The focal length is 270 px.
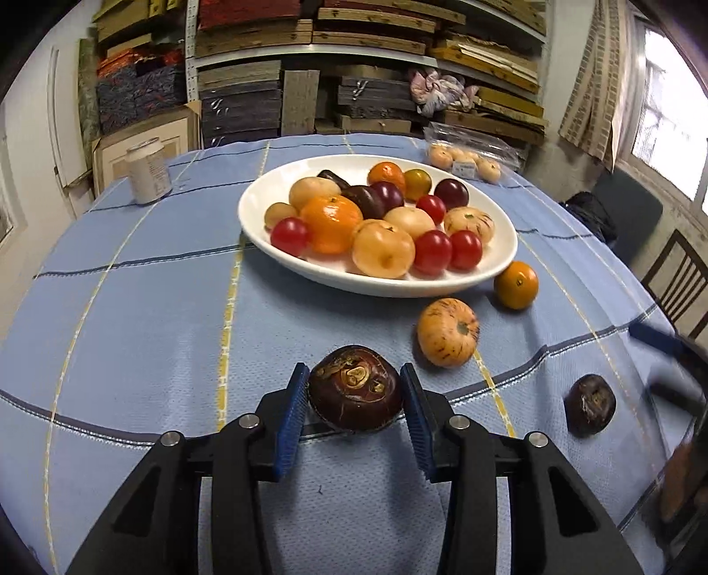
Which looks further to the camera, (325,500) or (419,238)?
(419,238)

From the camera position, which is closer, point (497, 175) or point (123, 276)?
point (123, 276)

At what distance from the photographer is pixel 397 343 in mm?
166

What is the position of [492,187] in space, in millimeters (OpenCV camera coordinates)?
(234, -195, 395)

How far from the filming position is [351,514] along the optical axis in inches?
3.81

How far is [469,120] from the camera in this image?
1.038 meters

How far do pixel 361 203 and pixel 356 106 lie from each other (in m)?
1.182

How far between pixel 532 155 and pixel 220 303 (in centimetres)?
189.8

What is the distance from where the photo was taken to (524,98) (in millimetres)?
1021

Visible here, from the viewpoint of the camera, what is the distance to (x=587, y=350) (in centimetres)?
16.9

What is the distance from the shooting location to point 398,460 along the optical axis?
117 mm

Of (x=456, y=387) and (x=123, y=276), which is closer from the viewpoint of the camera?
(x=456, y=387)

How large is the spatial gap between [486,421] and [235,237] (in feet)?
0.817

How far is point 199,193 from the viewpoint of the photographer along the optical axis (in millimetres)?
304

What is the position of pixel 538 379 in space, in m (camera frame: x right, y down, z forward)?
(0.125, 0.053, 0.150)

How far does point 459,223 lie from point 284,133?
1.238m

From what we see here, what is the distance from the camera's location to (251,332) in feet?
0.534

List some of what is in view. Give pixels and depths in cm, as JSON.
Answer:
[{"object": "dark brown fruit", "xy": [355, 387], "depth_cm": 10.1}, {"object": "crowded white bowl", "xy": [266, 195], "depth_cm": 24.3}]
